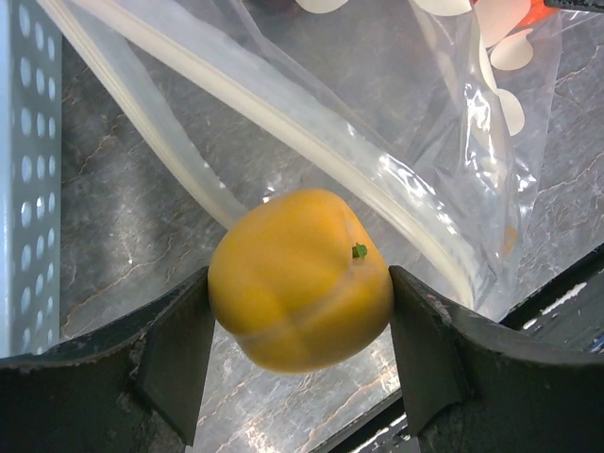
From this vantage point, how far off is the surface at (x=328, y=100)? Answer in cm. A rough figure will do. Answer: 20 centimetres
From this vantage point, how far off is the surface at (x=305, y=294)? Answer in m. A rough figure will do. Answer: 0.11 metres
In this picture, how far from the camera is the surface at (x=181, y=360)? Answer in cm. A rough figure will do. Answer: 10 centimetres
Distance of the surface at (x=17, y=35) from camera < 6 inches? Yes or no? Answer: Yes
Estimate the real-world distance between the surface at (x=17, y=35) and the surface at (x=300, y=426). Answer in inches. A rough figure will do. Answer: 9 inches
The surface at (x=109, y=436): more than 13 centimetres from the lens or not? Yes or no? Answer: No
